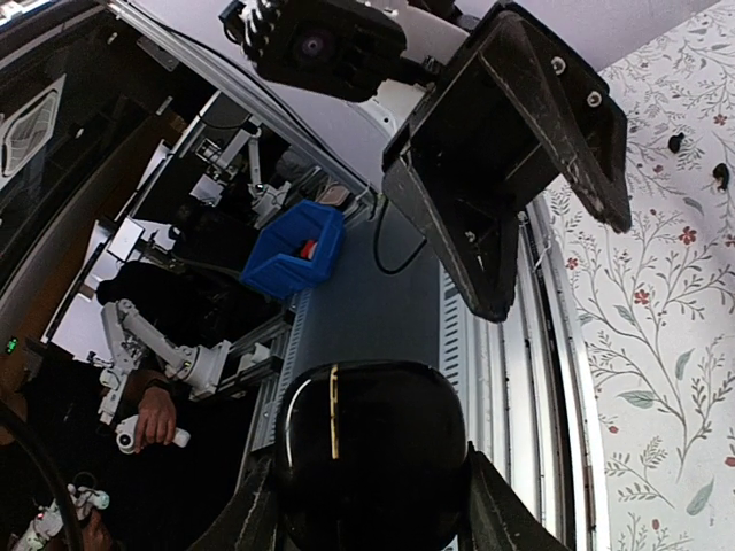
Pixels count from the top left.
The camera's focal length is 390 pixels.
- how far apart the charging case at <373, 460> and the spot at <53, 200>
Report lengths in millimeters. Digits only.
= 5304
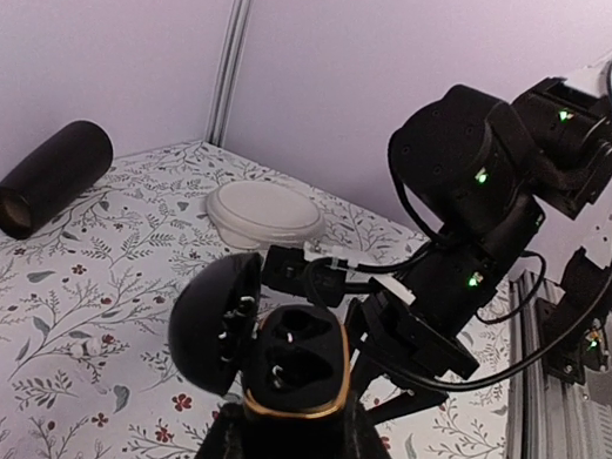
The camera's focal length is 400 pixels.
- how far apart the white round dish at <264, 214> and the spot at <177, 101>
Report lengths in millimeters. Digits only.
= 361
